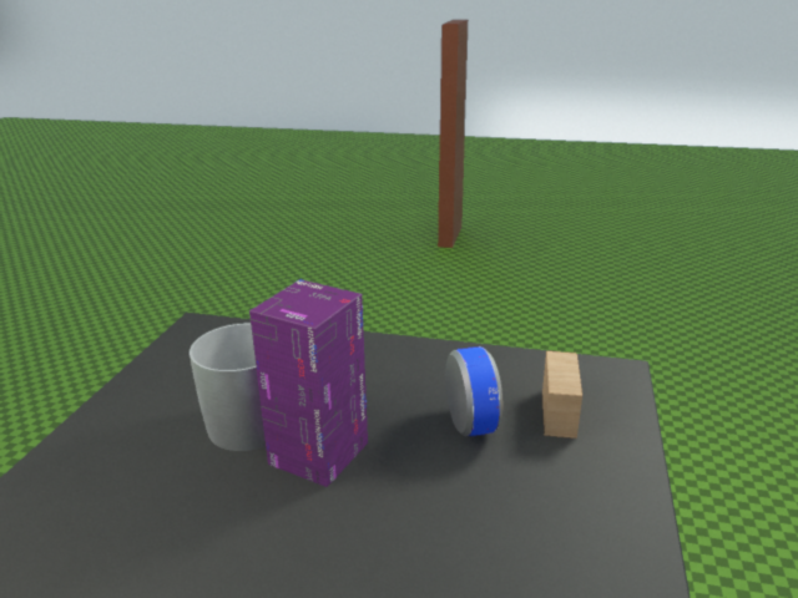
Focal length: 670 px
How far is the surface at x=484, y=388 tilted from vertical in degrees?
37
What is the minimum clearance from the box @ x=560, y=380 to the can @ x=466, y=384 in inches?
1.9
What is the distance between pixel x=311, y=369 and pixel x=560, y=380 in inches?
10.2
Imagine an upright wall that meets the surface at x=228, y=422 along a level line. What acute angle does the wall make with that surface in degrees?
4
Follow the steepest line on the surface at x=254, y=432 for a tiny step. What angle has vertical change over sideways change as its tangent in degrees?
85
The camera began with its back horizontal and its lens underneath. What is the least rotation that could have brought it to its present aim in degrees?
64
